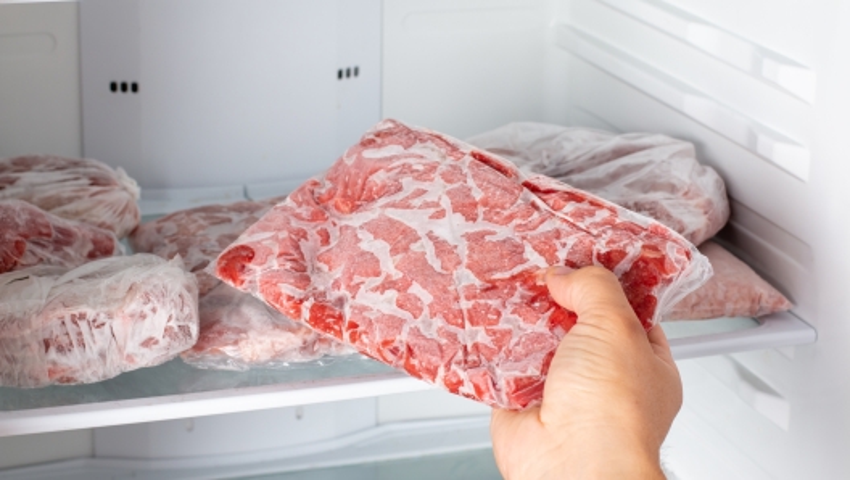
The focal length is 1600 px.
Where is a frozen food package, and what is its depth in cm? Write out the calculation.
Pixel: (448, 261)
Edge pixels: (231, 247), (704, 281)
Span in the image = √((704 - 231)² + (281 - 247)²) = 474 px
Actual span ≈ 28.0 cm
Depth = focal length · actual span / span in the image = 1600 · 28.0 / 474 = 94.5 cm
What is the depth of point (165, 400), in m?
0.927
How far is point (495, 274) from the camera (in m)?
0.935
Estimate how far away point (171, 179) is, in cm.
120.7
